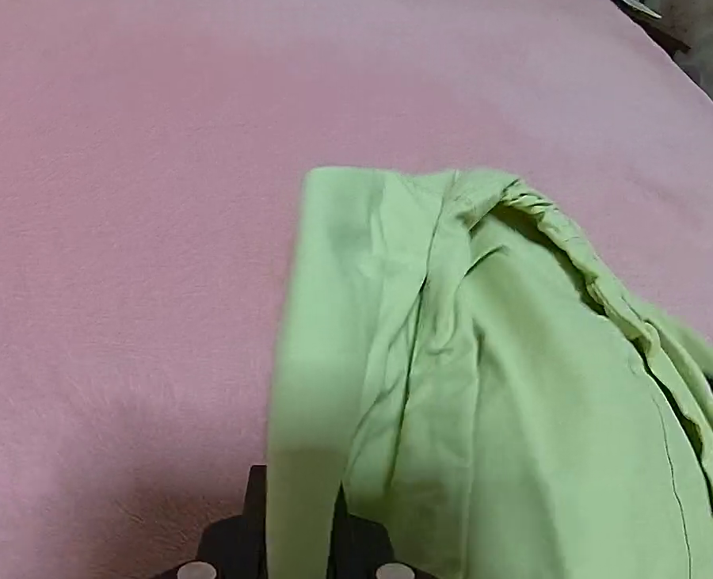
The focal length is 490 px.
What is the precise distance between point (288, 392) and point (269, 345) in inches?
1.09

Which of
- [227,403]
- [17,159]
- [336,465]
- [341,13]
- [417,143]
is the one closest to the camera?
[336,465]

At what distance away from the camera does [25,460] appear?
0.10m

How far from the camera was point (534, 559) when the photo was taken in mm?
105

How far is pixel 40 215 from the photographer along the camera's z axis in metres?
0.15

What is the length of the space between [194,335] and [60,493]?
0.06 meters

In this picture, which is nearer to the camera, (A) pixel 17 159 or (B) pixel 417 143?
(A) pixel 17 159

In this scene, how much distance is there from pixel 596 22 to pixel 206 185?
61.6 centimetres

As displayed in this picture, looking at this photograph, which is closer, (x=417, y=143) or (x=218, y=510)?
(x=218, y=510)

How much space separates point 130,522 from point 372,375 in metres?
0.08

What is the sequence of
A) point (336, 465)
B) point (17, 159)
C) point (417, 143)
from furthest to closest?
point (417, 143), point (17, 159), point (336, 465)

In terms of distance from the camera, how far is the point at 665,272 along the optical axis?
221 mm

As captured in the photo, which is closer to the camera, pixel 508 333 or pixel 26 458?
pixel 26 458

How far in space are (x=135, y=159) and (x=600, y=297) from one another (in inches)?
7.49

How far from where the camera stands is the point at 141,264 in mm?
149

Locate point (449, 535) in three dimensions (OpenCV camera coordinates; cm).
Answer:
(2.5, 6.0, 11.0)

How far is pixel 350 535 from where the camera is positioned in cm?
8.6

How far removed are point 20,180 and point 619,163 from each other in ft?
1.07

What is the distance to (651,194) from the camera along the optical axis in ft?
0.88

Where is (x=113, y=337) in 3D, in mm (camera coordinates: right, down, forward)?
(-72, 13, 131)

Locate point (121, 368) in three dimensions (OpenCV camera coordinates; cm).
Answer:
(-6.7, 2.2, 12.6)

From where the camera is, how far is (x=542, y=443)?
0.12 m

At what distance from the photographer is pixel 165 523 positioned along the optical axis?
10.5 centimetres
